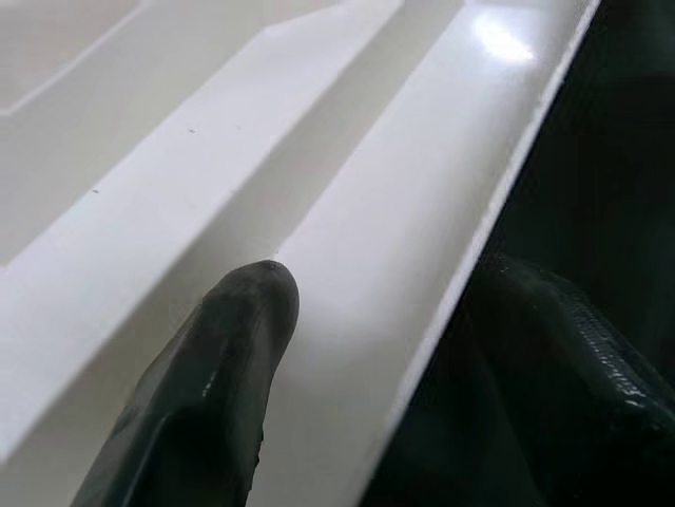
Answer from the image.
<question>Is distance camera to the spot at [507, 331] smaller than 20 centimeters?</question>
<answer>yes</answer>
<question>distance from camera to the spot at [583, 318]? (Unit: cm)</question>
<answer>6.7 centimeters</answer>
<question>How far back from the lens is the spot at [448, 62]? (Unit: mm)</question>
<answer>175 millimeters</answer>
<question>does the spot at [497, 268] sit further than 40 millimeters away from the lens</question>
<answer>yes</answer>
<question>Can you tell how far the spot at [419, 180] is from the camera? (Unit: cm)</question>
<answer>14.5 centimeters</answer>
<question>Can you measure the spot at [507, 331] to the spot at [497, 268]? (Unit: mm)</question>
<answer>12 millimeters</answer>
